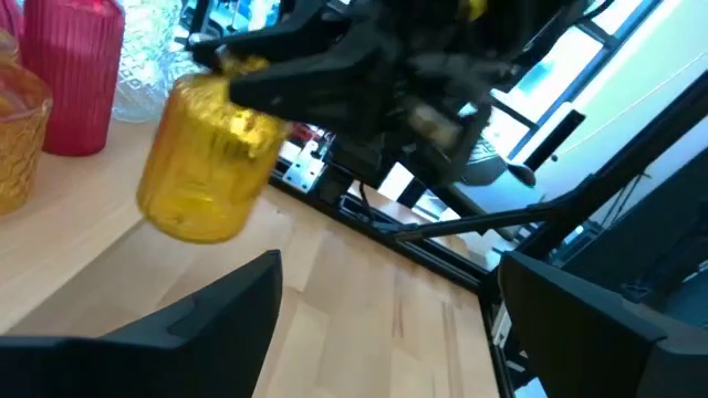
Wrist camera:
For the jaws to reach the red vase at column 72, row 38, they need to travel 191 mm left, 77 mm up and 149 mm forward.
